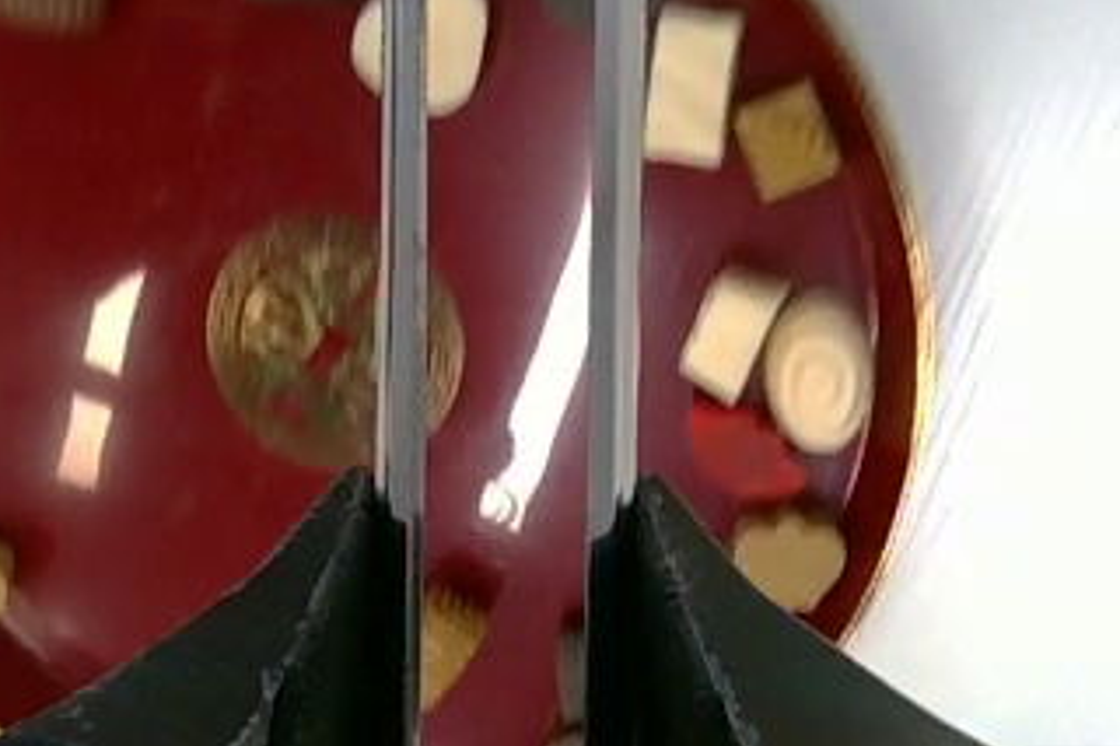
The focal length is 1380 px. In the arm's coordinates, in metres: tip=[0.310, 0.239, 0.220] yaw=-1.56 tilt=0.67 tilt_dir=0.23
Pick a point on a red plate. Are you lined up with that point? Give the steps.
Red plate: at (71, 194)
Spot straight below the gripper: (657, 224)
Offset right in the image ~ -0.155 m
Offset up in the image ~ 0.003 m
Image right, in the arm's axes = (cos(yaw), sin(yaw)) = (cos(-1.56), sin(-1.56)) = (0.011, -1.000)
Image up, in the arm's axes = (-sin(yaw), cos(yaw)) = (1.000, 0.011)
Move = offset right * image right + offset up * image up = -0.155 * (0.011, -1.000) + 0.003 * (1.000, 0.011) = (0.001, 0.155) m
Target = tip + move = (0.310, 0.239) + (0.001, 0.155) = (0.311, 0.394) m
Length of the move = sqrt(0.001**2 + 0.155**2) = 0.155 m
Lined up (within 0.02 m)? 0.155 >= 0.02, so no
